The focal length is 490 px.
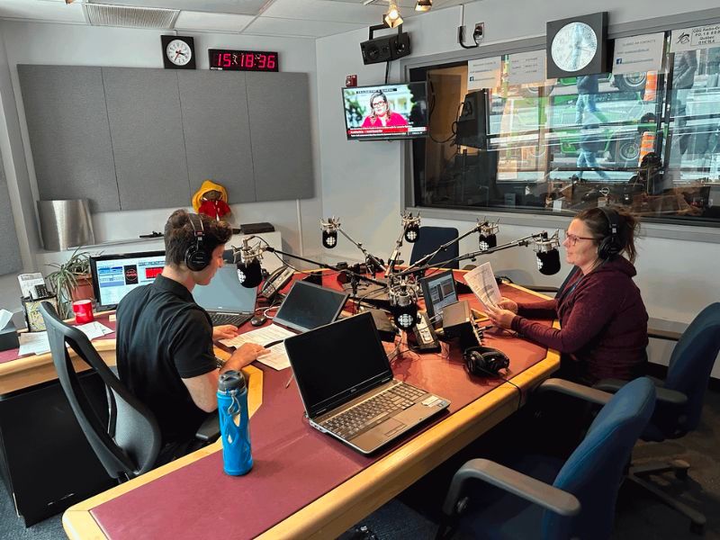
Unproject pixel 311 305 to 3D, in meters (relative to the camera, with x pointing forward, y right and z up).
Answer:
(2.20, -0.22, -0.16)

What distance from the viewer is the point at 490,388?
5.38 feet

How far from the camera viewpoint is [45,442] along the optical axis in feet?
6.79

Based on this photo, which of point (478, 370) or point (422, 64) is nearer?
point (478, 370)

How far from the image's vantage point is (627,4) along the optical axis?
3008 mm

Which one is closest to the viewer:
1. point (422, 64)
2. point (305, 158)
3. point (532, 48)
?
point (532, 48)

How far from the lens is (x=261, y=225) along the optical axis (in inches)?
187

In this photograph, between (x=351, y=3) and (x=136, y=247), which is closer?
(x=351, y=3)

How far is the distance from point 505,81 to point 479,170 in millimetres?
725

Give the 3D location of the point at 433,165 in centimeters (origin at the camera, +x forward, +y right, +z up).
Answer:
(445, 67, 96)

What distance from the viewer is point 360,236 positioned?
4.95 meters

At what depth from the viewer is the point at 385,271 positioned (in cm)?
246

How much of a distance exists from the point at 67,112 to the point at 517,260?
380 cm

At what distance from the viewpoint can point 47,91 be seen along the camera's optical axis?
3842 millimetres

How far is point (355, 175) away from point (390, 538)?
140 inches

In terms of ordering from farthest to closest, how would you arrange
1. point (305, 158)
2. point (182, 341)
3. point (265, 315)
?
point (305, 158), point (265, 315), point (182, 341)

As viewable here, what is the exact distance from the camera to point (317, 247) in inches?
209

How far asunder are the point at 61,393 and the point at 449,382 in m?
1.65

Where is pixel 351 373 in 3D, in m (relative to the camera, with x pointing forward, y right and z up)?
(1.52, -0.03, -0.32)

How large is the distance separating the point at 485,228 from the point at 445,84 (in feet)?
7.83

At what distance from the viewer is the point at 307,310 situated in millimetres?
2201

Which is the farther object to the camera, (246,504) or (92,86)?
(92,86)

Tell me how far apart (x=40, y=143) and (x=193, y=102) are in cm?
126
